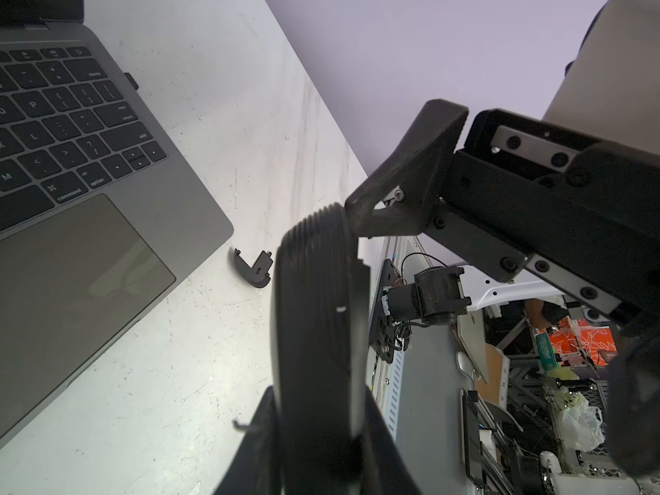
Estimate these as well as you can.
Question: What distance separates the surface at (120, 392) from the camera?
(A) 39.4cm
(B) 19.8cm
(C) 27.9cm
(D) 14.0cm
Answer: B

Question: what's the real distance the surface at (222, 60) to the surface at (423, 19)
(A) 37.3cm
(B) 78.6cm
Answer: A

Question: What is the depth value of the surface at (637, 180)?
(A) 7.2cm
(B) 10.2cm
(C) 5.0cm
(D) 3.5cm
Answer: B

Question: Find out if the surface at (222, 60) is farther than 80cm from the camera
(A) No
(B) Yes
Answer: A

